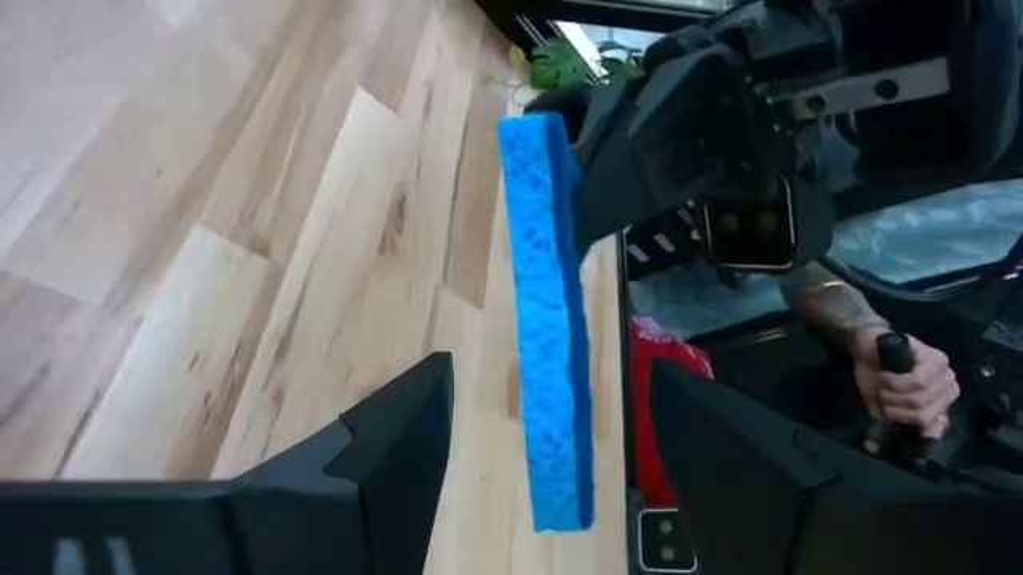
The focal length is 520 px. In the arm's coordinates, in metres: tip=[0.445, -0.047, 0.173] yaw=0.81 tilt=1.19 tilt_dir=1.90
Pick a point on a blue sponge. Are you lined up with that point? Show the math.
Blue sponge: pixel (537, 158)
Spot straight below the gripper: (219, 505)
Gap right in the image ≈ -0.015 m, after correcting for the viewing angle (in raw pixels, the point is right of the landing spot)
Gap up in the image ≈ 0.052 m
Image right, in the arm's axes = (cos(yaw), sin(yaw)) = (cos(0.81), sin(0.81)) = (0.689, 0.724)
Image up, in the arm's axes = (-sin(yaw), cos(yaw)) = (-0.724, 0.689)
Move = gap right × image right + gap up × image up = -0.015 × (0.689, 0.724) + 0.052 × (-0.724, 0.689) = (-0.048, 0.025) m
New position = tip + move = (0.445, -0.047) + (-0.048, 0.025) = (0.397, -0.022) m
Length of the move = √((-0.048)² + 0.025²) = 0.054 m
Lined up (within 0.02 m)? 0.054 ≥ 0.02, so no
